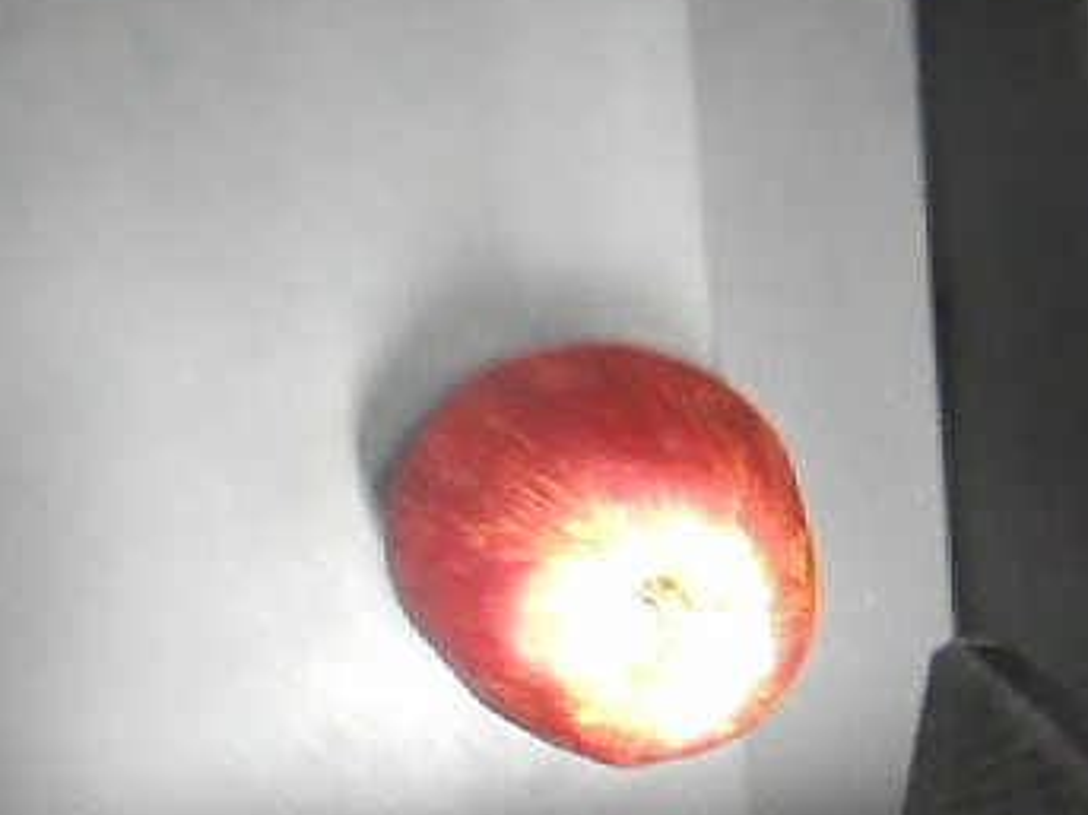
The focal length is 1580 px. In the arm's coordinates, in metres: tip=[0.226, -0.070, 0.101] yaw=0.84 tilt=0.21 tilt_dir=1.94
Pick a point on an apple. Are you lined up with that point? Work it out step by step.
Apple: at (601, 553)
Where the gripper would land: (328, 330)
Offset right in the picture: about 0.039 m
Offset up in the picture: about -0.021 m
Picture right, in the arm's axes = (cos(yaw), sin(yaw)) = (cos(0.84), sin(0.84)) = (0.667, 0.745)
Picture up, in the arm's axes = (-sin(yaw), cos(yaw)) = (-0.745, 0.667)
Move = offset right * picture right + offset up * picture up = 0.039 * (0.667, 0.745) + (-0.021) * (-0.745, 0.667) = (0.042, 0.015) m
New position = tip + move = (0.226, -0.070) + (0.042, 0.015) = (0.268, -0.055) m
Length of the move = sqrt(0.042^2 + 0.015^2) = 0.045 m
Lined up (within 0.02 m)? 0.045 >= 0.02, so no
